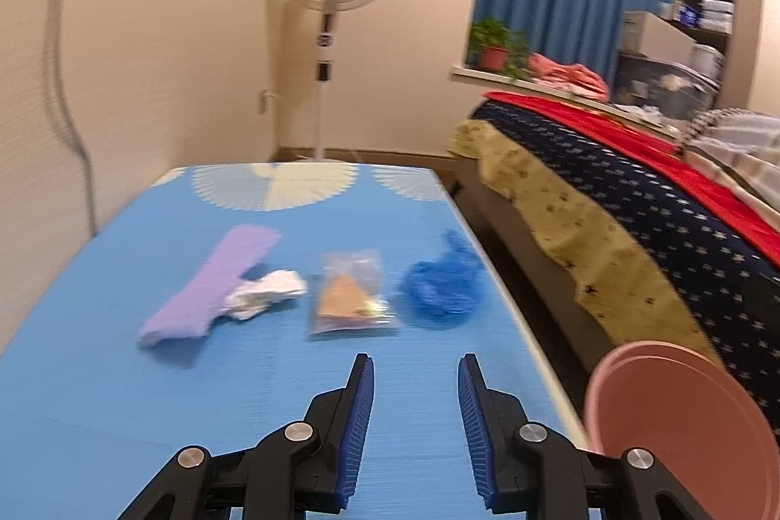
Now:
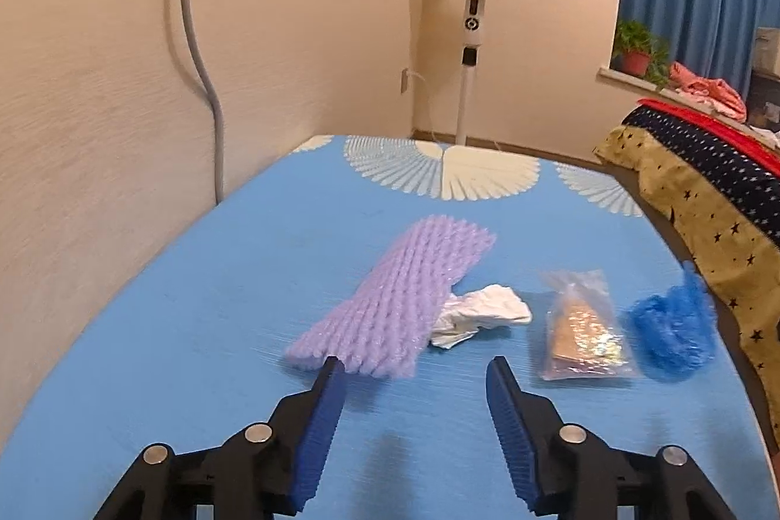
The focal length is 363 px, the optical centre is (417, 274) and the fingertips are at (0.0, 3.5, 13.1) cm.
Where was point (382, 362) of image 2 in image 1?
[189, 332]
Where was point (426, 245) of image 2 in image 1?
[230, 248]
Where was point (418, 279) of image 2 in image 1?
[219, 273]
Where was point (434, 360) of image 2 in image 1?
[238, 329]
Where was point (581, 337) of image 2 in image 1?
[342, 299]
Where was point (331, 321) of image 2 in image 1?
[163, 311]
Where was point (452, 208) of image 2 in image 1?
[267, 217]
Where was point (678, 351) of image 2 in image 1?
[438, 302]
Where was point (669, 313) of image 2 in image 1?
[430, 273]
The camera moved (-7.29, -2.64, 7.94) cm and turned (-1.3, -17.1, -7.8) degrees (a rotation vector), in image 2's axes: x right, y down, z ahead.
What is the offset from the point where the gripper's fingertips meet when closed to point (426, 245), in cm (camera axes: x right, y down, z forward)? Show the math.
Same point in image 1: (230, 248)
Lens distortion: too large to triangulate
Depth by eye ≈ 23.6 cm
Right of the camera = (x − centre x) × depth ÷ focal length = (426 − 417) × 23.6 ÷ 363 = 0.6 cm
Down from the camera = (y − centre y) × depth ÷ focal length = (245 − 274) × 23.6 ÷ 363 = -1.9 cm
Offset = (right, down, depth) − fingertips = (0.6, -1.9, 23.6) − (0.0, 3.5, 13.1) = (0.6, -5.4, 10.5) cm
Would the fingertips close on that exact spot? no
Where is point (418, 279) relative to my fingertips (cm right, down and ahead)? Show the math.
Same point in image 1: (219, 273)
Lens distortion: too large to triangulate
Depth by eye ≈ 21.1 cm
Right of the camera = (x − centre x) × depth ÷ focal length = (418 − 417) × 21.1 ÷ 363 = 0.1 cm
Down from the camera = (y − centre y) × depth ÷ focal length = (279 − 274) × 21.1 ÷ 363 = 0.3 cm
Offset = (right, down, depth) − fingertips = (0.1, 0.3, 21.1) − (0.0, 3.5, 13.1) = (0.1, -3.2, 8.0) cm
Would the fingertips close on that exact spot? no
